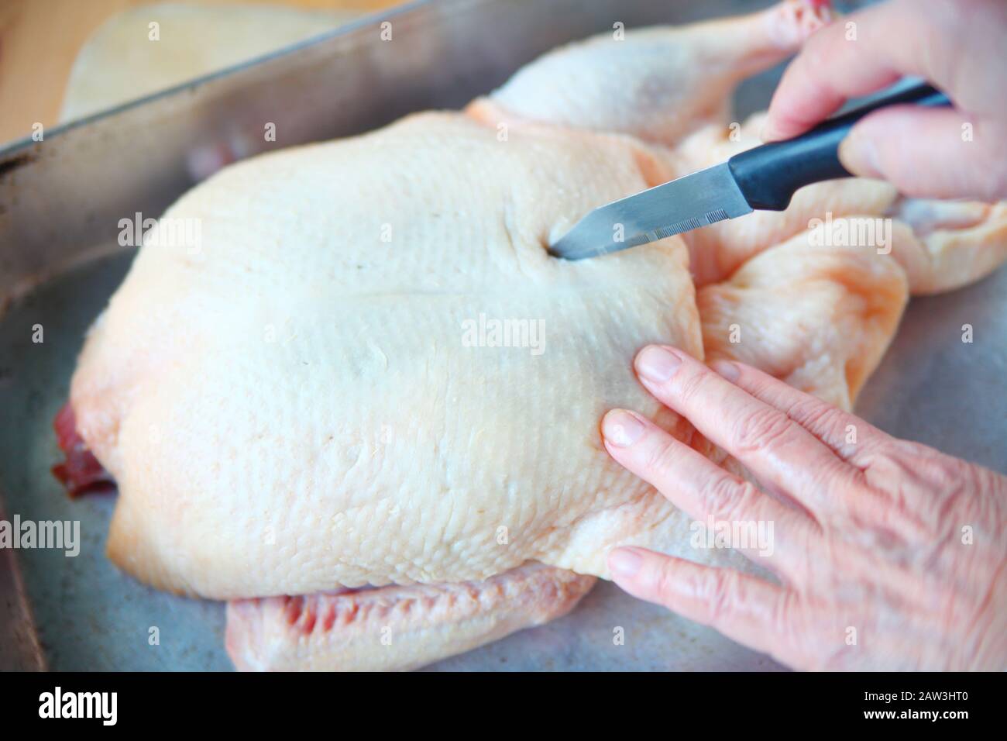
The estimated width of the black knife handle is 1.8 cm.
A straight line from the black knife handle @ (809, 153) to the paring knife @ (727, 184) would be 3.5 cm long.
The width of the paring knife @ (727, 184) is 2.0 cm.
